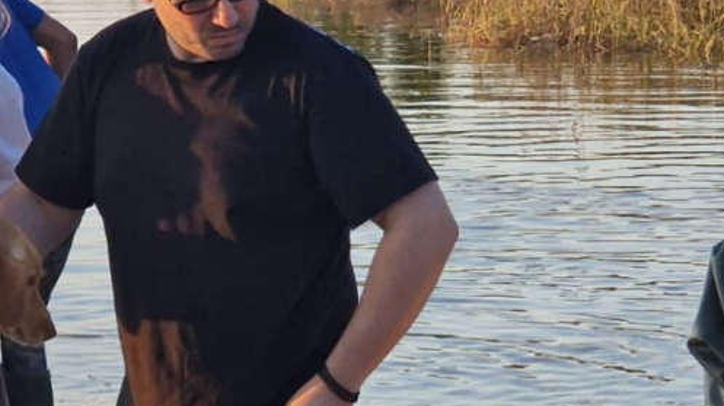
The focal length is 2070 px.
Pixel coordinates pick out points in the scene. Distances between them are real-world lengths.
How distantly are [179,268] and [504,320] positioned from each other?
19.4ft

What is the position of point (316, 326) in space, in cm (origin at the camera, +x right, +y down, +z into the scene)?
(-9, 23, 390)

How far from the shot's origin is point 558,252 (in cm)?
1118

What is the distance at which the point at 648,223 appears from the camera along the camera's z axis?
1182 cm

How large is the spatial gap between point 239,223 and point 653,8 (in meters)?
17.8

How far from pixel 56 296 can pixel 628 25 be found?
38.7 feet

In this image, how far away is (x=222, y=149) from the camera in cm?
385

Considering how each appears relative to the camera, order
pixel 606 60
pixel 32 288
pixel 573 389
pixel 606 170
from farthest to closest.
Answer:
pixel 606 60 → pixel 606 170 → pixel 573 389 → pixel 32 288

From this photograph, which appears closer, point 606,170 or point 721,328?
point 721,328

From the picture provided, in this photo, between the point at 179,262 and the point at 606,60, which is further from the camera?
the point at 606,60

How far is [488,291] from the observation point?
10325 millimetres

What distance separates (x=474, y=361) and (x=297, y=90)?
5.33 m

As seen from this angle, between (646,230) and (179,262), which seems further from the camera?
(646,230)

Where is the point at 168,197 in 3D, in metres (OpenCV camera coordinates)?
(-0.37, -0.01, 3.92)

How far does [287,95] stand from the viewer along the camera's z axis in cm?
382

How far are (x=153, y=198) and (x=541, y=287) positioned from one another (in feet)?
21.7

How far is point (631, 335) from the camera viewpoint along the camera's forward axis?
367 inches

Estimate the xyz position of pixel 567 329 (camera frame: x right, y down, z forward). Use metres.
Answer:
(0.94, 0.58, 9.51)

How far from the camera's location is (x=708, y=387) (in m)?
4.08

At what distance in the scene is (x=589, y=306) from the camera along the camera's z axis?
9937 millimetres

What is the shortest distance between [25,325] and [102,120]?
1.49 ft

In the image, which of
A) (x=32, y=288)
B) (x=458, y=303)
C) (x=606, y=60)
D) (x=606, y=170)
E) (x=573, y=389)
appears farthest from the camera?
(x=606, y=60)

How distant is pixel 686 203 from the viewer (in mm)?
12351
